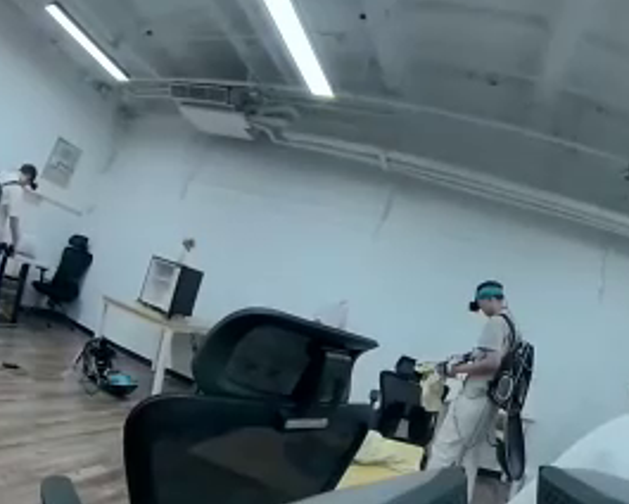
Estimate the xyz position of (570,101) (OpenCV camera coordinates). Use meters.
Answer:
(2.451, -1.692, 2.938)

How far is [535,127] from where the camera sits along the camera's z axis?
3.570 meters

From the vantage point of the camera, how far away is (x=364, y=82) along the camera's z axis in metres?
4.165

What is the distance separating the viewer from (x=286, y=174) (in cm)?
479.1

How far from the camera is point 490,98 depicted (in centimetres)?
356.1

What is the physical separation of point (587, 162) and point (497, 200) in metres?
1.337

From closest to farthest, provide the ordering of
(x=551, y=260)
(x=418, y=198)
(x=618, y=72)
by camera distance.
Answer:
(x=618, y=72)
(x=551, y=260)
(x=418, y=198)

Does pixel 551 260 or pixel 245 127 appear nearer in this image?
pixel 551 260

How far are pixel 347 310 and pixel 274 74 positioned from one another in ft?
9.507

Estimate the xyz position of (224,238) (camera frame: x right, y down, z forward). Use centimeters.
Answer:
(-112.0, -16.4, 486.7)

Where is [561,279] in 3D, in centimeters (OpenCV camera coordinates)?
(259.6, 26.7, 322.7)

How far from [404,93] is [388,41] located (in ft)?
2.706

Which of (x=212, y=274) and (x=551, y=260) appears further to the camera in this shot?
(x=212, y=274)

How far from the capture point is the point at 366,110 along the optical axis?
4.223 m

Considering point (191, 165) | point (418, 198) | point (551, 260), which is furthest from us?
point (191, 165)

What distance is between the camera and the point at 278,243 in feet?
14.975

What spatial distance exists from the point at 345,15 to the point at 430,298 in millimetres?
3014

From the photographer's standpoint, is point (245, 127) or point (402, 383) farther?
point (245, 127)

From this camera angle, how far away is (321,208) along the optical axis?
4489mm

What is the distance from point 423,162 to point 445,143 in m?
0.823

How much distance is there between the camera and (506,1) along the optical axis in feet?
7.940

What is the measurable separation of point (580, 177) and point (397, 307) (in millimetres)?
2637

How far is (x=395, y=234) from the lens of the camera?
4.069m
